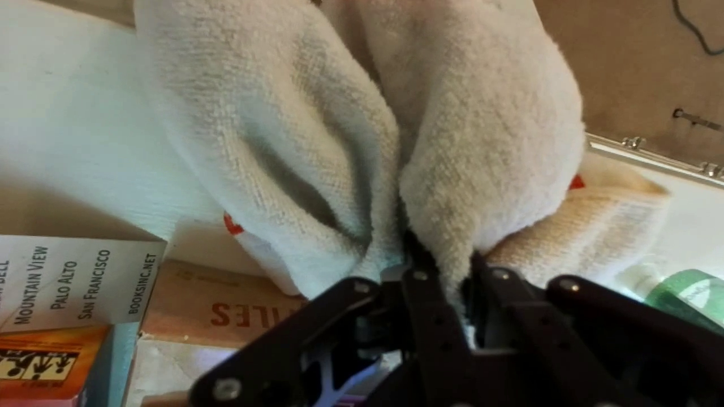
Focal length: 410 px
What's the depth of the spot at (115, 59) in this frame? (in inches) Answer: Roughly 6.4 inches from the viewpoint.
If you measured straight from the card at (85, 282) to the spot at (431, 310) with a ruler, what would you get? (in inches) Answer: Around 7.0 inches.
which is deeper the spot at (361, 346) or the card at (85, 282) Answer: The card at (85, 282) is further.
If I'm looking through this camera, how far away is the spot at (141, 246)? (in inches) Answer: The spot at (141, 246) sits about 7.8 inches away.
What depth does the camera see the spot at (78, 377) at? (in inches) Answer: Its depth is about 7.4 inches.
Identify the one closer to the camera: the spot at (431, 310) or the spot at (675, 256). Answer: The spot at (431, 310) is the nearer one.
Is the spot at (330, 311) out past 6 inches from the camera? Answer: No.
